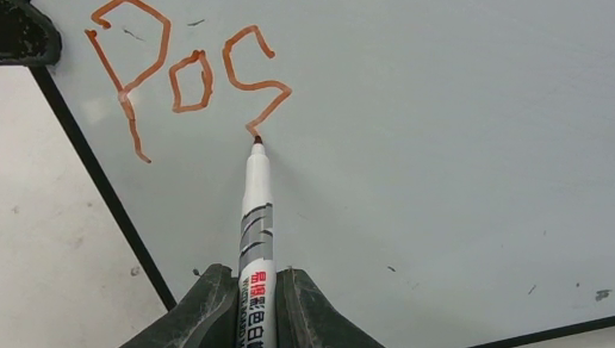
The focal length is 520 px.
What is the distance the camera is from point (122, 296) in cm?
32.6

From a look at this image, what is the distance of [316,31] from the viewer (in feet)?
0.564

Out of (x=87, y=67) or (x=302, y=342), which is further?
(x=87, y=67)

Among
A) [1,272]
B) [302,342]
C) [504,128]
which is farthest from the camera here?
[1,272]

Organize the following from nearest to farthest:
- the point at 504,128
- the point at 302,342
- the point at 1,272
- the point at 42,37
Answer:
the point at 302,342 < the point at 42,37 < the point at 504,128 < the point at 1,272

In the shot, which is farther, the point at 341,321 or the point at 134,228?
the point at 134,228

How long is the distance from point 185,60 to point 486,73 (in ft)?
0.332

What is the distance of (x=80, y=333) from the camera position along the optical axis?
31.7 cm

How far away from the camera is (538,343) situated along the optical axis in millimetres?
255

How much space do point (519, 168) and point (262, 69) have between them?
0.101 metres

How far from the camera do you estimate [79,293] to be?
0.335 meters

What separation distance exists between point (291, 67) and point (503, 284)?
0.129m

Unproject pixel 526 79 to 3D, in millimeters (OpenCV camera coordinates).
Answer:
(73, -32, 183)

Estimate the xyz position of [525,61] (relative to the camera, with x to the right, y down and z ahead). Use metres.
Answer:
(0.072, -0.037, 0.180)

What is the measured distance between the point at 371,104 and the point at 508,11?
51 mm

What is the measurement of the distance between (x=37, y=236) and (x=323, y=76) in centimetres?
29.6

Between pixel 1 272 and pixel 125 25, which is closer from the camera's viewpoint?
pixel 125 25

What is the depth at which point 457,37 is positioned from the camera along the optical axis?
175 millimetres

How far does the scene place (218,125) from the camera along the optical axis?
184 millimetres

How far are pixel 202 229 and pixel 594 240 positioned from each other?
0.157 metres

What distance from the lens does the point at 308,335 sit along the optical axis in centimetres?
8.8

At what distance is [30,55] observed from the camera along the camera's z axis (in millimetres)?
164

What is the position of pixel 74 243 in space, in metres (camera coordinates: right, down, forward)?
(-0.169, 0.050, 0.360)
